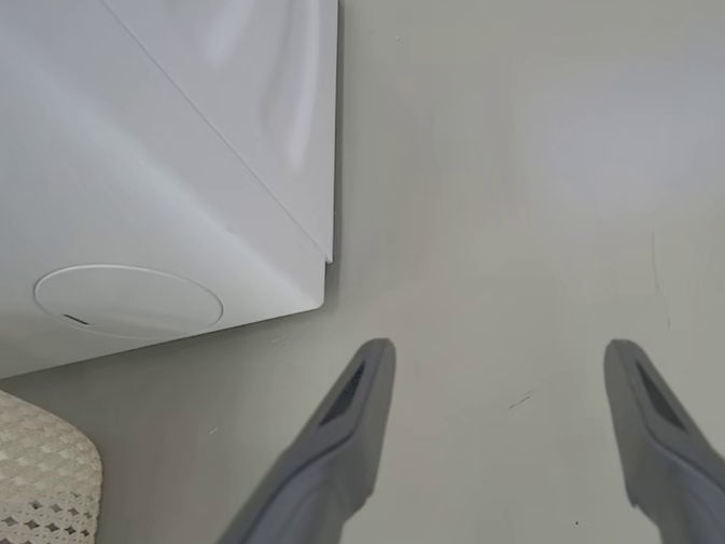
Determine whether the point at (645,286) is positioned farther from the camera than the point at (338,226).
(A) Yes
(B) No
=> (B) No
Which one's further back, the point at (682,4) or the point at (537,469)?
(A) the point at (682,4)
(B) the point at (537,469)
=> (A) the point at (682,4)
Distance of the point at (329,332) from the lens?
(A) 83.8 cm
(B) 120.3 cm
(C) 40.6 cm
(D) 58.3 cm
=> (C) 40.6 cm
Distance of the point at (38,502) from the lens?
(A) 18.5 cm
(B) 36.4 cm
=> (B) 36.4 cm
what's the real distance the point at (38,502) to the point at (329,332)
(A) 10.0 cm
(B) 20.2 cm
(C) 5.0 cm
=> (B) 20.2 cm
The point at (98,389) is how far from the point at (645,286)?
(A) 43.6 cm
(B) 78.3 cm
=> (A) 43.6 cm
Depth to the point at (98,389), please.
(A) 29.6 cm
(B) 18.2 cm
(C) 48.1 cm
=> (C) 48.1 cm
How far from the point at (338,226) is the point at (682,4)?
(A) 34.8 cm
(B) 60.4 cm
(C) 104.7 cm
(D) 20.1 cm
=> (A) 34.8 cm
